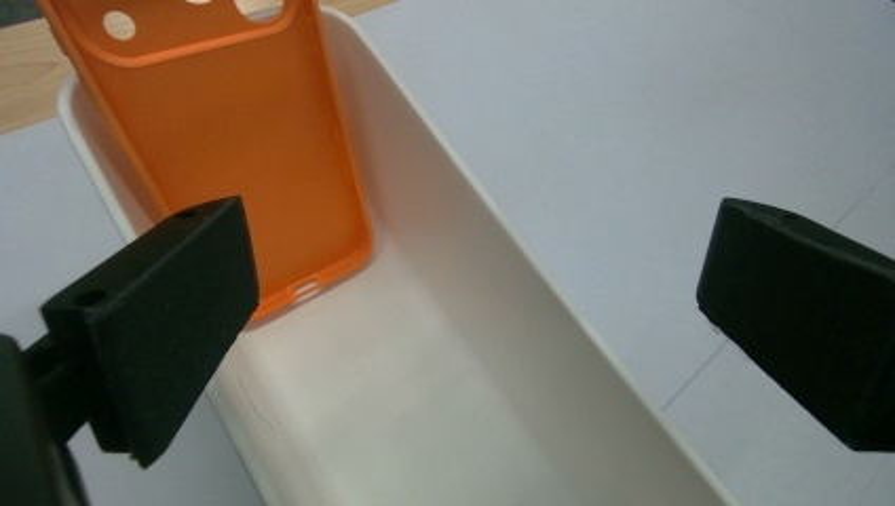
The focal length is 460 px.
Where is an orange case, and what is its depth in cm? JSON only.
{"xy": [212, 89], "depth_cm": 15.5}
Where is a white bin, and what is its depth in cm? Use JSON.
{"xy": [429, 391], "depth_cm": 20.7}
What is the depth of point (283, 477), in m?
0.183
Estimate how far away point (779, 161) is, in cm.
31.8
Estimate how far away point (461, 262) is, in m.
0.179
